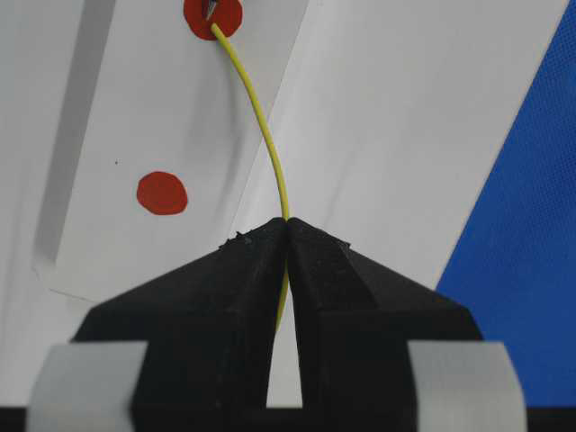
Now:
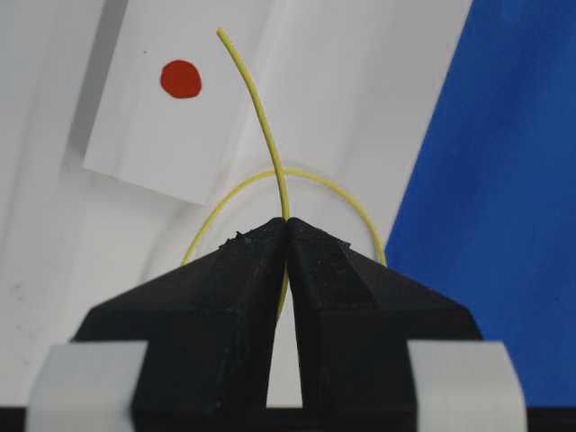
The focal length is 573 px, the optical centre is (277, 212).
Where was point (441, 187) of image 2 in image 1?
[474, 282]
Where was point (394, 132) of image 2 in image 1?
[422, 227]
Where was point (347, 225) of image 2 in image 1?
hidden
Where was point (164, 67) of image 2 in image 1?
[140, 180]
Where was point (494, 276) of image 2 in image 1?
[526, 373]
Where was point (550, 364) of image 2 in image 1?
out of view
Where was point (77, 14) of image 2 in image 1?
[35, 99]
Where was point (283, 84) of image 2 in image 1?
[289, 175]
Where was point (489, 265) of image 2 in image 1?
[521, 361]
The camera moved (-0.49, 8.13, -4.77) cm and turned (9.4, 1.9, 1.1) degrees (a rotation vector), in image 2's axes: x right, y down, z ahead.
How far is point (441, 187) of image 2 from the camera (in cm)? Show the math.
Match in image 1: (474, 282)
Lens distortion: small
Corrected for the turn = (474, 282) rotated by (-9.4, -1.9, -1.1) degrees = (461, 375)
Disparity in y = 375 - 187 = 188 px
Pixels from centre = 375 - 212 = 163 px
Depth = (focal length * move down - pixels from centre * move ahead) / disparity = (573 * 8.13 - 163 * (-4.77)) / 188 = (4658.49 - (-777.51)) / 188 = 5436 / 188 = 28.9 cm
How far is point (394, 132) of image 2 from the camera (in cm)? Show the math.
Match in image 1: (422, 227)
Lens distortion: small
Corrected for the turn = (422, 227) rotated by (-9.4, -1.9, -1.1) degrees = (405, 319)
Disparity in y = 319 - 132 = 187 px
Pixels from centre = 319 - 212 = 107 px
Depth = (focal length * move down - pixels from centre * move ahead) / disparity = (573 * 8.13 - 107 * (-4.77)) / 187 = (4658.49 - (-510.39)) / 187 = 5168.88 / 187 = 27.6 cm
